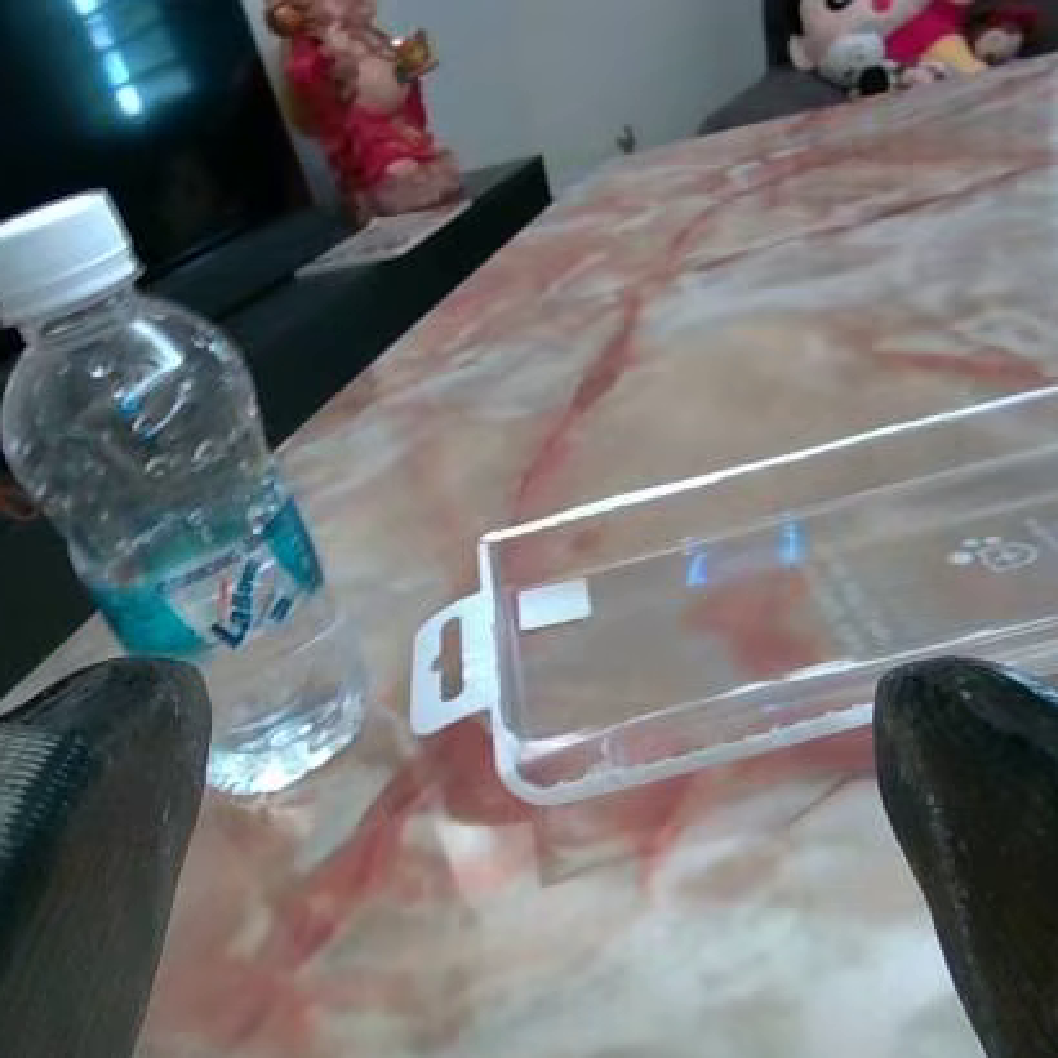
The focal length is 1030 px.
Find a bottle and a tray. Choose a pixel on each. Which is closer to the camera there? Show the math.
Bottle: at (130, 411), depth ≈ 20.2 cm
Tray: at (656, 633), depth ≈ 24.3 cm
Compare the depths: 20.2 < 24.3
Closer to the camera: bottle
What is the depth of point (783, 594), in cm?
24.0
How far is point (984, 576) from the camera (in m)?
0.224
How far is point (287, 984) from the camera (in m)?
0.192
